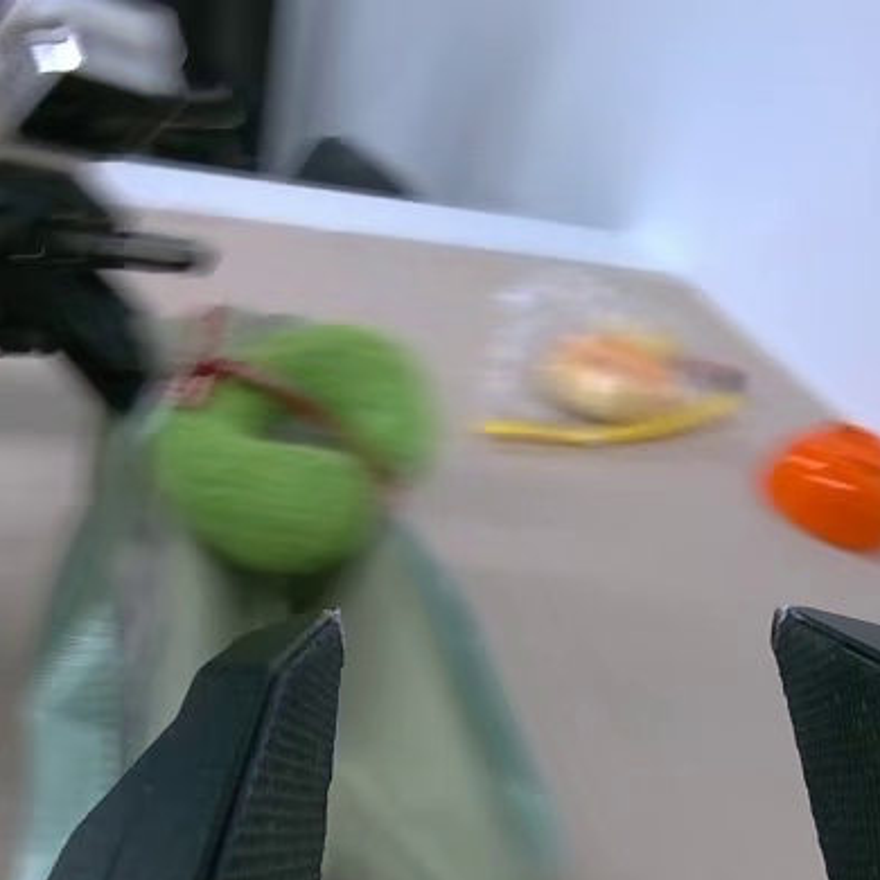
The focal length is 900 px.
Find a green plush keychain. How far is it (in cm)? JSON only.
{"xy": [283, 502], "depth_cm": 22.1}
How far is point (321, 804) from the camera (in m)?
0.089
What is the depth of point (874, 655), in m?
0.082
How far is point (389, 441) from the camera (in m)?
0.242
